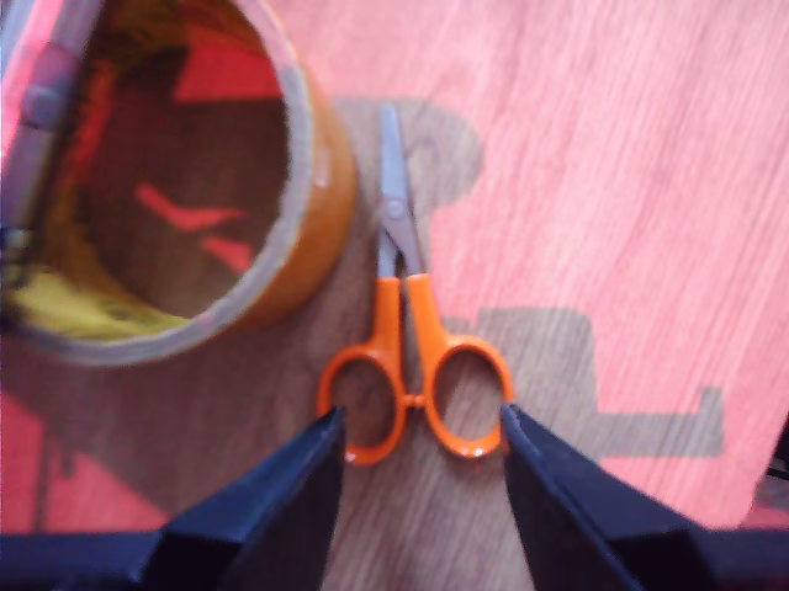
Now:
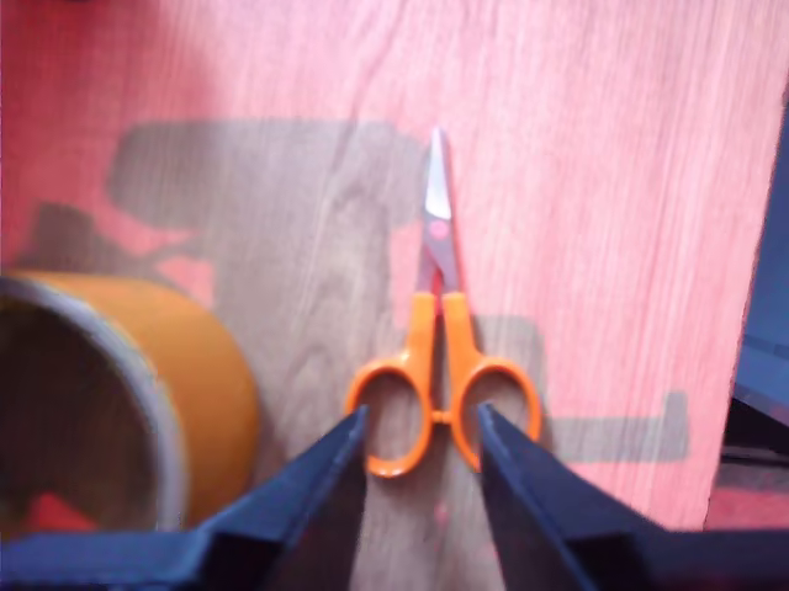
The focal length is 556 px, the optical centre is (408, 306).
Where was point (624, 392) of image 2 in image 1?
[741, 238]
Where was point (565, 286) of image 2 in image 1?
[702, 114]
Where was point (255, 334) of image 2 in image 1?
[364, 115]
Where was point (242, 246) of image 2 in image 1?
[366, 19]
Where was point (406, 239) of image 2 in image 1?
[541, 37]
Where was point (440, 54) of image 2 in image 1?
out of view
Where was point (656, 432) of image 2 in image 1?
[766, 286]
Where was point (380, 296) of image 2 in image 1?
[502, 95]
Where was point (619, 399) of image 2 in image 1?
[735, 245]
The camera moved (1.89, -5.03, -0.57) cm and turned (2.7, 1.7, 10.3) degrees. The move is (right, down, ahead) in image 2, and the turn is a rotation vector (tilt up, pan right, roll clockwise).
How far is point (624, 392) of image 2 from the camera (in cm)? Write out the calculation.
In image 1: (741, 238)
Lens distortion: small
Corrected for the turn = (741, 238) rotated by (-2.7, -1.7, -10.3) degrees = (702, 210)
Shift in y = 210 - 392 = -182 px
Pixels from centre = 210 - 306 = -96 px
Depth = (focal length * move down - pixels from centre * move ahead) / shift = (556 * (-5.03) - (-96) * (-0.57)) / (-182) = (-2796.68 - 54.72) / (-182) = -2851.4 / (-182) = 15.7 cm
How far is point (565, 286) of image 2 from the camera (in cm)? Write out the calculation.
In image 1: (702, 114)
Lens distortion: small
Corrected for the turn = (702, 114) rotated by (-2.7, -1.7, -10.3) degrees = (641, 99)
Shift in y = 99 - 286 = -187 px
Pixels from centre = 99 - 306 = -207 px
Depth = (focal length * move down - pixels from centre * move ahead) / shift = (556 * (-5.03) - (-207) * (-0.57)) / (-187) = (-2796.68 - 117.99) / (-187) = -2914.67 / (-187) = 15.6 cm
